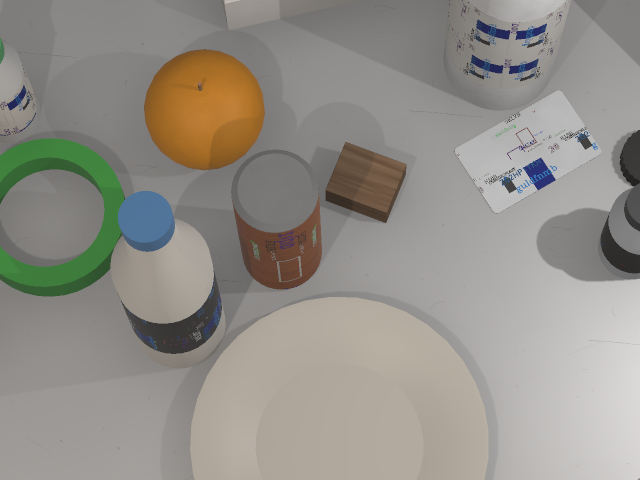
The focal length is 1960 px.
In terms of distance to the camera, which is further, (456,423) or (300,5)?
(300,5)

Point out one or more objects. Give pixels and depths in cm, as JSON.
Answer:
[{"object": "can", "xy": [278, 218], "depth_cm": 117.7}, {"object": "card", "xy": [527, 151], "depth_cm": 132.9}]

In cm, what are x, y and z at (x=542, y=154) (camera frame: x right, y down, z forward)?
(15.0, -5.8, 132.8)

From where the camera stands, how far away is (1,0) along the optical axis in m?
1.369

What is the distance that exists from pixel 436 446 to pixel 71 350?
0.248 metres

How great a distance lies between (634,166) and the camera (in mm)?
1310

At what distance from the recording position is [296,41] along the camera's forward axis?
4.449 feet

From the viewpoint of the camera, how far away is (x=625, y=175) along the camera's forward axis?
1.320 meters

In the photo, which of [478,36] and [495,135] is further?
[495,135]

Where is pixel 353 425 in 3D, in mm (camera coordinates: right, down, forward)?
(22, 120, 1271)

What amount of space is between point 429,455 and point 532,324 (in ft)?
0.369

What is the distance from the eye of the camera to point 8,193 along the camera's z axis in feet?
4.352

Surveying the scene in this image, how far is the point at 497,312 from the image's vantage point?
129.7cm

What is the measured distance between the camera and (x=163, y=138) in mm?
1280

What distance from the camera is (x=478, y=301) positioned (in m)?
1.299

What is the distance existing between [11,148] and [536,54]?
0.353 m

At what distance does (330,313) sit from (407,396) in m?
0.074
